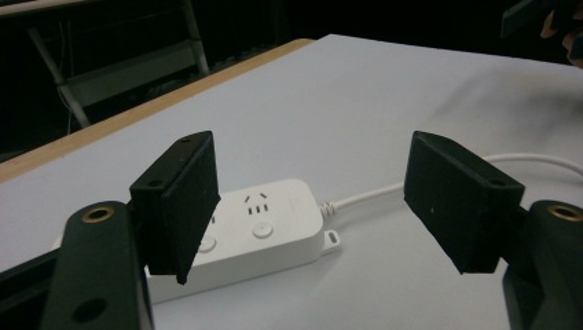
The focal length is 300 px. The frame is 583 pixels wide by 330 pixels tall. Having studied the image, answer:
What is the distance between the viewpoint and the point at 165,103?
0.51 meters

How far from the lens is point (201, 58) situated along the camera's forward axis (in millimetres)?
1711

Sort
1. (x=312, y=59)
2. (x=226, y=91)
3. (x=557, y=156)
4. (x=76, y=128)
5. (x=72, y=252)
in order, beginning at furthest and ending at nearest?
(x=76, y=128)
(x=312, y=59)
(x=226, y=91)
(x=557, y=156)
(x=72, y=252)

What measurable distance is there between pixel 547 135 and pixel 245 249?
35.7 cm

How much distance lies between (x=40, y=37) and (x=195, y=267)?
1.53 meters

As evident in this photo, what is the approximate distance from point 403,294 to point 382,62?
1.527 ft

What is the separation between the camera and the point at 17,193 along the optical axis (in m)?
0.33

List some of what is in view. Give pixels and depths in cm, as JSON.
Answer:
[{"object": "strip", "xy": [268, 227], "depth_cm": 22.1}]

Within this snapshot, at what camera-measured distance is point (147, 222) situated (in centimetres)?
7.5

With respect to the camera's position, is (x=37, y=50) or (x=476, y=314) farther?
(x=37, y=50)

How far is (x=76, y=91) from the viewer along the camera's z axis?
131.1 centimetres

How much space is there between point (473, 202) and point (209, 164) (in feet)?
0.27

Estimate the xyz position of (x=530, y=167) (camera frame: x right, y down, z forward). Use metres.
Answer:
(0.240, 0.002, 0.298)

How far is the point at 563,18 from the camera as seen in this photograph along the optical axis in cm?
32.2

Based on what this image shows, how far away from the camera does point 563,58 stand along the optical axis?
21.70 inches

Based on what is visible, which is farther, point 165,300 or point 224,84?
point 224,84

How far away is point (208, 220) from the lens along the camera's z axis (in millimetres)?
103

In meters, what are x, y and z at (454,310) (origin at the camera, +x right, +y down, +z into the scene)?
(0.107, 0.095, 0.194)
